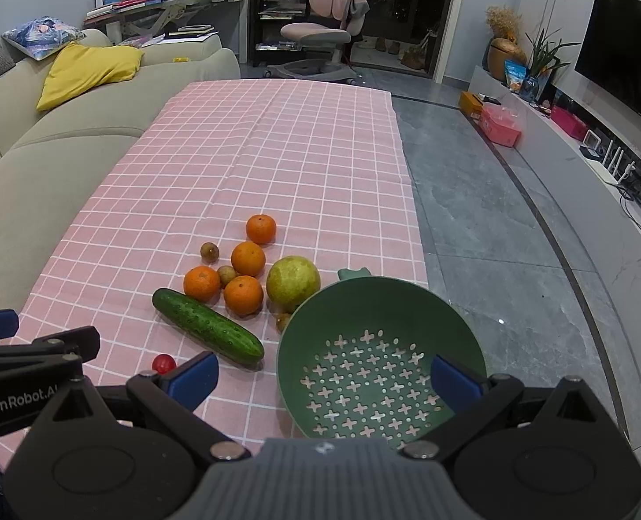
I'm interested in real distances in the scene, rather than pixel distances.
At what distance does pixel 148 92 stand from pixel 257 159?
641mm

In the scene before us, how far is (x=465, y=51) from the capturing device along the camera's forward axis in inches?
89.02

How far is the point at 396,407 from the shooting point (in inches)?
12.65

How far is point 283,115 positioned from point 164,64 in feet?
2.699

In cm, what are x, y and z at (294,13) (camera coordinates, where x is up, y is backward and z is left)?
(198.2, -209.2, 21.9)

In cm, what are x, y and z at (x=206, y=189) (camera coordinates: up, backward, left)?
(12.4, -54.3, 19.7)

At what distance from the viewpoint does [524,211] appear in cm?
129.5

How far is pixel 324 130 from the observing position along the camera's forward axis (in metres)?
0.719

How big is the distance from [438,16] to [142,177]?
3.818m

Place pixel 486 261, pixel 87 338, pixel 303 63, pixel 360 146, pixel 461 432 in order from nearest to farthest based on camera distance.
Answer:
pixel 461 432 < pixel 87 338 < pixel 360 146 < pixel 486 261 < pixel 303 63

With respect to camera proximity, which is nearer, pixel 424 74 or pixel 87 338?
pixel 87 338

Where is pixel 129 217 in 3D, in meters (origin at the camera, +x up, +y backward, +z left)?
(0.076, -0.487, 0.322)

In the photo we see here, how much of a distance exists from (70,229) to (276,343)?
433mm

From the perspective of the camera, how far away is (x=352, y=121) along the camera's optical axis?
77.2 cm

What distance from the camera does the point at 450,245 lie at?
1.089 metres

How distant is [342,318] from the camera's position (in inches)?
13.94

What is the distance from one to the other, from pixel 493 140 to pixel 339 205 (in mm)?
1742

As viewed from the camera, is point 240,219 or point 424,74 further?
point 424,74

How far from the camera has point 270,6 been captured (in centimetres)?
215.2

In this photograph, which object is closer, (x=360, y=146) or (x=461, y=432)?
(x=461, y=432)

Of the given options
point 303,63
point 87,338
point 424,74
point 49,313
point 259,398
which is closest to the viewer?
point 87,338

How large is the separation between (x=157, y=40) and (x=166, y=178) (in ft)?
4.233

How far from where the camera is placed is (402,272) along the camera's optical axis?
451mm
